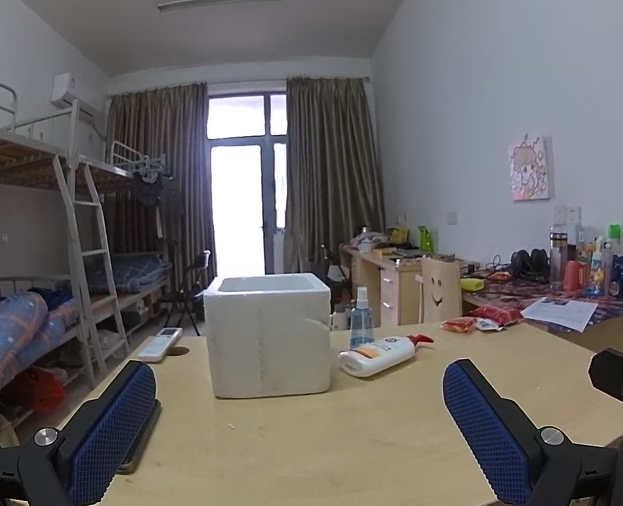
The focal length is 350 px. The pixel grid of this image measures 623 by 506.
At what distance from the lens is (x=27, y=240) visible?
2.286 metres

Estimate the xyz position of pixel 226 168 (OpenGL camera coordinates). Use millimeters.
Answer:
(-1016, 1026, -4008)

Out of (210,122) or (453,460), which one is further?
(210,122)

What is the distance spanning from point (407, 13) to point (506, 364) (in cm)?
324.1

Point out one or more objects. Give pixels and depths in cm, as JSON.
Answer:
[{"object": "white lotion bottle", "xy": [381, 353], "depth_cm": 55.9}, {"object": "white foam box", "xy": [267, 334], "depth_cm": 47.0}, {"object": "white remote", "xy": [160, 344], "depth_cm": 65.5}, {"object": "wooden table", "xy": [324, 454], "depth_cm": 34.1}]

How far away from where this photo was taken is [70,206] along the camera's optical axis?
1.544m

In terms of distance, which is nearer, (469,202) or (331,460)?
(331,460)

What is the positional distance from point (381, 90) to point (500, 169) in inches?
94.79

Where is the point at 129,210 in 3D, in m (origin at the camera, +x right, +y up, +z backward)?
(-2.163, 0.522, -3.720)

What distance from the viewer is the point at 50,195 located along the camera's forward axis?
2655 millimetres

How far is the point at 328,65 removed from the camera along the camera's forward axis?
389.9 cm

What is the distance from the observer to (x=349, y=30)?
3256 millimetres

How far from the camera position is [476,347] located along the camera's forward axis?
632mm

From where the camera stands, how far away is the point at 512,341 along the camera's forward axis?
0.642m

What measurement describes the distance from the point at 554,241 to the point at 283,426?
48.28 inches

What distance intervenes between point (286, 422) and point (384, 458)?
0.141 metres

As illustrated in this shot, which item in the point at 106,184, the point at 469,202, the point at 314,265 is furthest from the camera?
the point at 314,265

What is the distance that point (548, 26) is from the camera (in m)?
1.048
